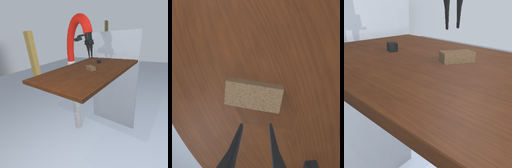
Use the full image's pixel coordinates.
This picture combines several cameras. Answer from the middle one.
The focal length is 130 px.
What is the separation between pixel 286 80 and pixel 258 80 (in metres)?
0.054

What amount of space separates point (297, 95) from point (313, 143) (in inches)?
5.25

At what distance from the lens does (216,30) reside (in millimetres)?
240

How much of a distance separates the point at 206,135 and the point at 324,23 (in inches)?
14.33

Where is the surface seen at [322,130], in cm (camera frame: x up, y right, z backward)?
(-10.8, 15.2, -26.8)

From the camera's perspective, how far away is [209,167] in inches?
13.36

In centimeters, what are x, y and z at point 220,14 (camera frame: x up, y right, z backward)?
(13.5, -7.1, -23.2)

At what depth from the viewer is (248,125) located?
28.3 cm

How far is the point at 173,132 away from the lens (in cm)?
151.5

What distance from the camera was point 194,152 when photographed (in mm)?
330

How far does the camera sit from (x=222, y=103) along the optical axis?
27.6 centimetres

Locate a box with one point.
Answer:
(253,94)

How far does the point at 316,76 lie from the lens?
240 millimetres

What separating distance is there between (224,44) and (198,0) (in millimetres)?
118

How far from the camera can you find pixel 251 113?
0.901ft
